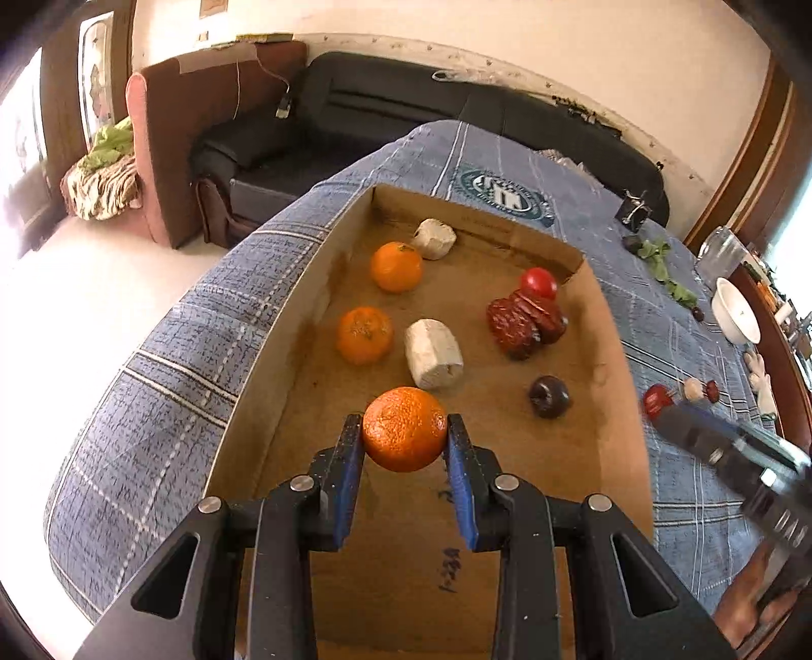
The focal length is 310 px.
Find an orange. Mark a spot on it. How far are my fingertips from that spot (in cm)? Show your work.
Where the fingertips would meet: at (403, 423), depth: about 13.1 cm
Orange: at (404, 422), depth: about 10.6 cm
Forward = object depth - fingertip depth = 10.6 - 13.1 = -2.5 cm
Right of the fingertips: about 0.0 cm
Down from the fingertips: about -0.7 cm
Total distance = sqrt(forward^2 + right^2 + down^2) = sqrt((-2.5)^2 + 0.0^2 + (-0.7)^2) = 2.6 cm
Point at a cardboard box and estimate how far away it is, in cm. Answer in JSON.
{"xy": [387, 594], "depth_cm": 10.4}
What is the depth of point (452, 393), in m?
0.173
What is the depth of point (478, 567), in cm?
11.7
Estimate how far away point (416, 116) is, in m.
1.090
